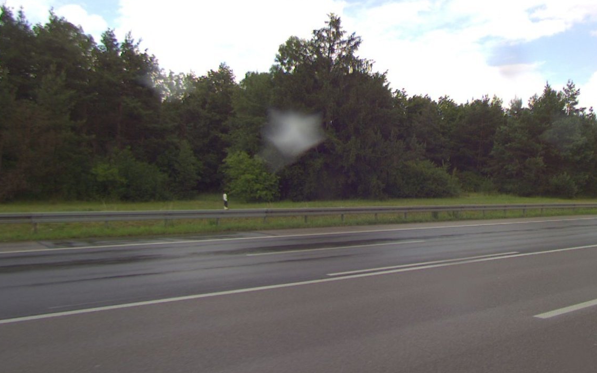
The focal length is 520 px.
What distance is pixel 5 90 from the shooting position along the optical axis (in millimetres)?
31746

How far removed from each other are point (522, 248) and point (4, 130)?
29404mm

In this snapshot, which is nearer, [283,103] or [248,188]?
[248,188]

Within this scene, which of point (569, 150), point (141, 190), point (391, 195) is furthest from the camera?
point (569, 150)

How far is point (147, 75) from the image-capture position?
153ft

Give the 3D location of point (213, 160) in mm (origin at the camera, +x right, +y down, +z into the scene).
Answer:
(-7231, -2169, 46356)

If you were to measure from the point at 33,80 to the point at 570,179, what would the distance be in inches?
1794

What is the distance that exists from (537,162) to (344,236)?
4082cm

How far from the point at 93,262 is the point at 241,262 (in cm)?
294

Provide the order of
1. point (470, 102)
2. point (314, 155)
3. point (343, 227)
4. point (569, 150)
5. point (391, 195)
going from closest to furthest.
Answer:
1. point (343, 227)
2. point (314, 155)
3. point (391, 195)
4. point (569, 150)
5. point (470, 102)

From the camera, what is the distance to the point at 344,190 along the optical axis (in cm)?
4045

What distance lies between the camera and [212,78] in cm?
5415

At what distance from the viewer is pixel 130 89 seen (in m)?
43.8

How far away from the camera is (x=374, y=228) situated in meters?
19.6

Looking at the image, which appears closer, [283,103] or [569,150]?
[283,103]

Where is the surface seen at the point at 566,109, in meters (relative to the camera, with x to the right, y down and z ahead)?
(28.06, -7.75, 52.55)

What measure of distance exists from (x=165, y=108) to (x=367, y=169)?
20474mm

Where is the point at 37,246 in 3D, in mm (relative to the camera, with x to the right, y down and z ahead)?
(-6659, 1489, 14271)

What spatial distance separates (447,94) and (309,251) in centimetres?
6063

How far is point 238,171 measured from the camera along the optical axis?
35483 mm

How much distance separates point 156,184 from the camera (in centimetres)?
3532

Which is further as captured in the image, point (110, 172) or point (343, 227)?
point (110, 172)

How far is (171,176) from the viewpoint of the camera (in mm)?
39724
